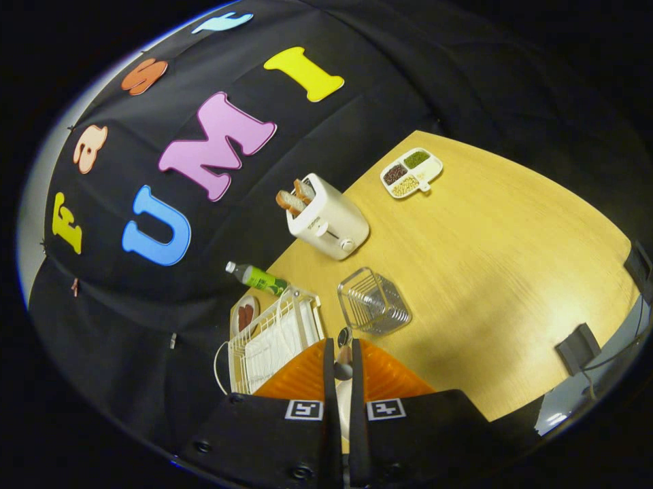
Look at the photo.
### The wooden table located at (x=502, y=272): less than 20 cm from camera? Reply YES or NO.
NO

